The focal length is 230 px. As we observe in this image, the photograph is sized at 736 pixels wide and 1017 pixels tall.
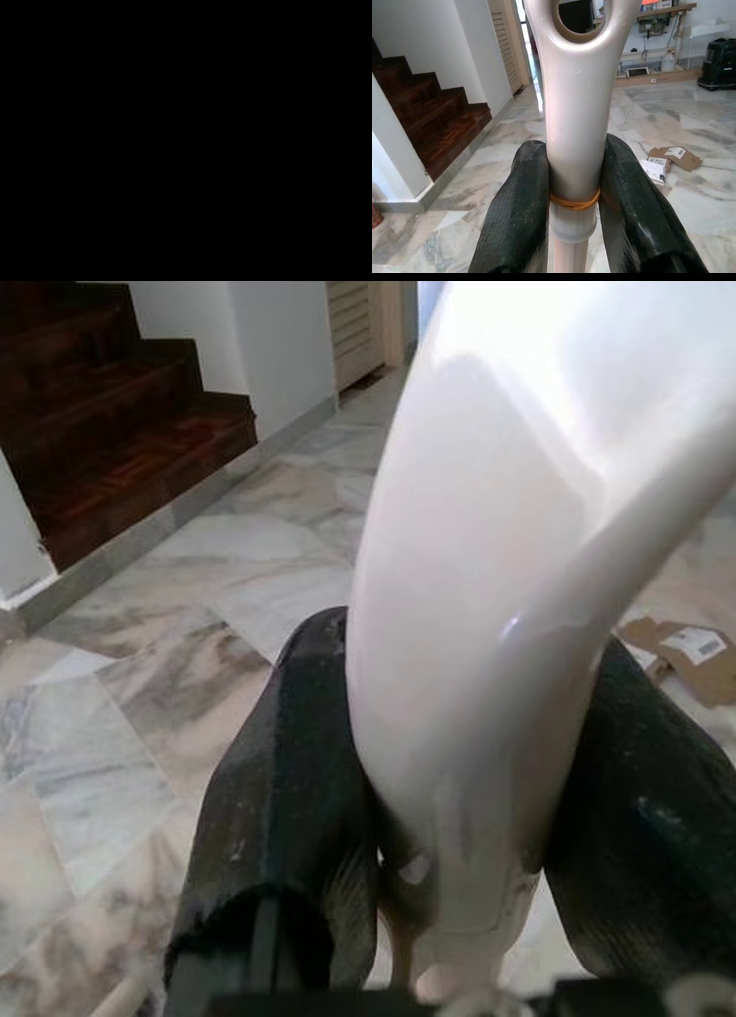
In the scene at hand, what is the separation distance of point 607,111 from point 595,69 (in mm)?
15

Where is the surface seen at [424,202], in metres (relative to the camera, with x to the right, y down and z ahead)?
(-0.713, 0.357, 1.245)

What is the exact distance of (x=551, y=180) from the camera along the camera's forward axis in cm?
8.3

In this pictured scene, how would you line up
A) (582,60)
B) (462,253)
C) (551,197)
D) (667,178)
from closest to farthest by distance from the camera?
(582,60), (551,197), (462,253), (667,178)

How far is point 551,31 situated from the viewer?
0.06m

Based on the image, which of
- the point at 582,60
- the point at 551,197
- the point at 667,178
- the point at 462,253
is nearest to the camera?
the point at 582,60

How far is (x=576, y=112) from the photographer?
2.69 inches

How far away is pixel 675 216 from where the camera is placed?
0.07m

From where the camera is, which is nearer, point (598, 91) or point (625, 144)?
point (598, 91)

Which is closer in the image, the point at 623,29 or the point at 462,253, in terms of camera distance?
the point at 623,29

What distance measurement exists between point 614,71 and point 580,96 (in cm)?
1.3

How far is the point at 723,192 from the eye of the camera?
1017 mm

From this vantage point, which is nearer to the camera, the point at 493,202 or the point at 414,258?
the point at 493,202

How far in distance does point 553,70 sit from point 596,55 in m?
0.01

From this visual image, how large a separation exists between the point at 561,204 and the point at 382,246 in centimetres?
139.5

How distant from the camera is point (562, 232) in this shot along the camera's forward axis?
0.319 feet

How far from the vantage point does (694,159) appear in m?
1.25

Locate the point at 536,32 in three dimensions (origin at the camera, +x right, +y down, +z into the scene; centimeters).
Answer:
(-0.5, -2.9, 6.3)

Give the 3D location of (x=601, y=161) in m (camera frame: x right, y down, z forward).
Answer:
(0.016, 0.009, 0.080)

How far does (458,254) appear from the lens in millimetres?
999

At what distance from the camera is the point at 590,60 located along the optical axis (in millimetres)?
62

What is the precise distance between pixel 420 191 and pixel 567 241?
139.1 cm
